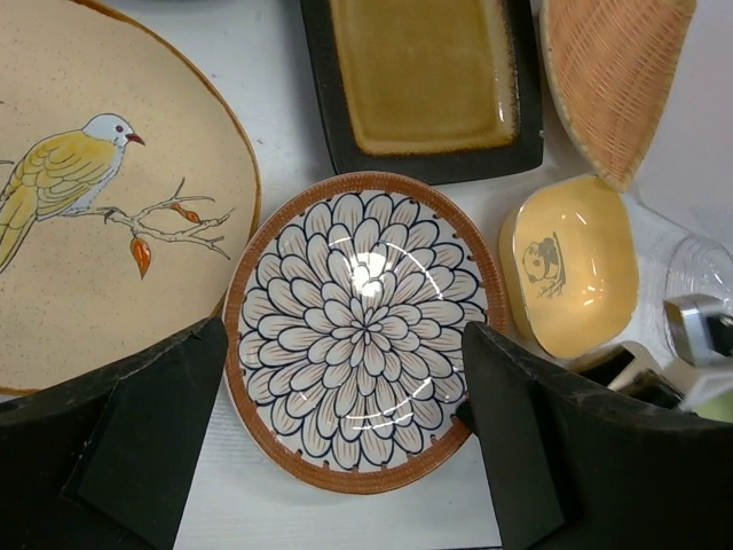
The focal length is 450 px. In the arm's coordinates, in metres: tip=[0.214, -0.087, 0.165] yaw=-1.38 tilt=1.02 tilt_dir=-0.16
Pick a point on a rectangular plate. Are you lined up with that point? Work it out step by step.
Rectangular plate: pixel (431, 100)
Going straight down, the gripper lands at: (246, 316)
Gap right in the picture ≈ 0.139 m
Gap up in the picture ≈ 0.160 m
Picture right, in the arm's axes = (cos(yaw), sin(yaw)) = (cos(-1.38), sin(-1.38)) = (0.190, -0.982)
Picture up, in the arm's axes = (-sin(yaw), cos(yaw)) = (0.982, 0.190)
Move = gap right · picture right + gap up · picture up = 0.139 · (0.190, -0.982) + 0.160 · (0.982, 0.190) = (0.184, -0.106) m
Target = tip + move = (0.214, -0.087) + (0.184, -0.106) = (0.398, -0.193) m
Distance to move = √(0.184² + (-0.106)²) = 0.212 m
Lined up (within 0.02 m)? 0.212 ≥ 0.02, so no
